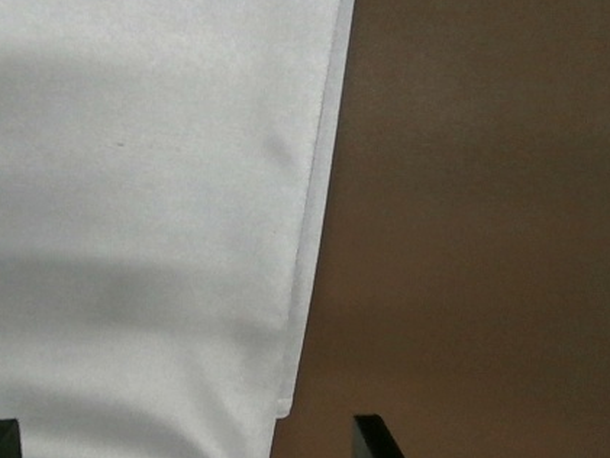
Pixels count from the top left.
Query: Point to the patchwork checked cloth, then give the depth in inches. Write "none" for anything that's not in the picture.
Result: none
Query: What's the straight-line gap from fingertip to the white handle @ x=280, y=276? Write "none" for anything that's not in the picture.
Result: none
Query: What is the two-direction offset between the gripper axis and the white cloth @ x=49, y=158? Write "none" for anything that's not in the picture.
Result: 2.4 inches left and 3.0 inches up
